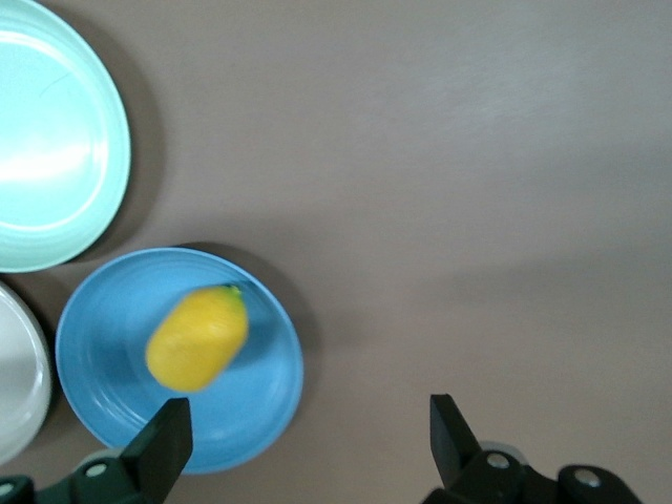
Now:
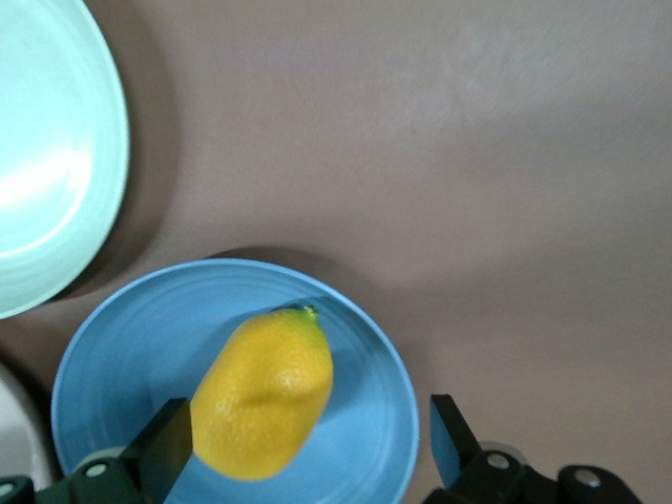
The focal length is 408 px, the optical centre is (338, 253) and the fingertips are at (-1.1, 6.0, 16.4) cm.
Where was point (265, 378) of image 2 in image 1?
[198, 326]
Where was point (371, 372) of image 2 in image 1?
[276, 335]
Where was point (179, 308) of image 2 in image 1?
[150, 277]
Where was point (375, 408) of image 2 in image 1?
[276, 360]
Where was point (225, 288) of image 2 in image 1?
[183, 267]
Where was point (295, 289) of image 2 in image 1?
[230, 274]
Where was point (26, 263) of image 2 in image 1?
[51, 235]
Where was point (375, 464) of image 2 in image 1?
[272, 398]
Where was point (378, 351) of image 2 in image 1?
[281, 321]
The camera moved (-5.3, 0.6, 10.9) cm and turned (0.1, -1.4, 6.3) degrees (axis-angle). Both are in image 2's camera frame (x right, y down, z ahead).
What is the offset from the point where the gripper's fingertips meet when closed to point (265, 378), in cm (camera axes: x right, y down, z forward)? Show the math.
Same point in image 1: (198, 326)
Lens distortion: small
Without the rotation = (198, 326) rotated by (-0.1, 1.4, -6.3) degrees = (218, 340)
Parallax in x = 218 - 265 = -47 px
Pixels from centre = 218 - 338 = -120 px
Depth = (focal length * move right - pixels from centre * move ahead) / parallax = (408 * (-5.3) - (-120) * 10.9) / (-47) = (-2162.4 - (-1308)) / (-47) = -854.4 / (-47) = 18.2 cm
Right of the camera = (x - centre x) * depth / focal length = (265 - 338) * 18.2 / 408 = -3.3 cm
Down from the camera = (y - centre y) * depth / focal length = (378 - 253) * 18.2 / 408 = 5.6 cm
Offset = (right, down, depth) - fingertips = (-3.3, 5.6, 18.2) - (-1.1, 6.0, 16.4) = (-2.2, -0.4, 1.8) cm
Between the fingers? no
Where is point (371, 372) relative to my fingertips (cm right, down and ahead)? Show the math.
Same point in image 1: (276, 335)
Lens distortion: small
Without the rotation = (276, 335) rotated by (-0.1, 1.4, -6.3) degrees = (295, 341)
Parallax in x = 295 - 371 = -76 px
Pixels from centre = 295 - 338 = -43 px
Depth = (focal length * move right - pixels from centre * move ahead) / parallax = (408 * (-5.3) - (-43) * 10.9) / (-76) = (-2162.4 - (-468.7)) / (-76) = -1693.7 / (-76) = 22.3 cm
Right of the camera = (x - centre x) * depth / focal length = (371 - 338) * 22.3 / 408 = 1.8 cm
Down from the camera = (y - centre y) * depth / focal length = (372 - 253) * 22.3 / 408 = 6.5 cm
Offset = (right, down, depth) - fingertips = (1.8, 6.5, 22.3) - (-1.1, 6.0, 16.4) = (2.9, 0.5, 5.9) cm
Between the fingers? no
